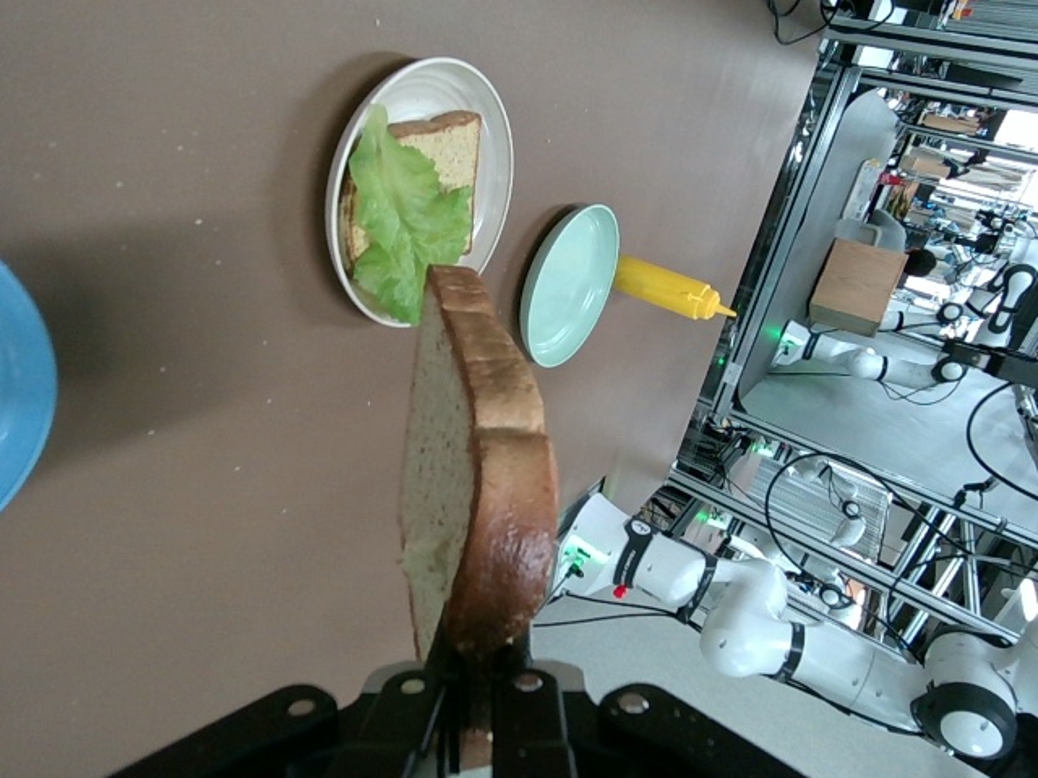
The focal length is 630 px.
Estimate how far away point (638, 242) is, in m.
0.93
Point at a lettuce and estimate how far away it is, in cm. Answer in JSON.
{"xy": [416, 222], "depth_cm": 44.4}
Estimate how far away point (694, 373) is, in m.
1.63
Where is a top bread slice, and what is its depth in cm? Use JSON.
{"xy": [480, 485], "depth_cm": 12.5}
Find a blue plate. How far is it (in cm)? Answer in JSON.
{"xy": [568, 287], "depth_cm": 78.0}
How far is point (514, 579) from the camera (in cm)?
12.5
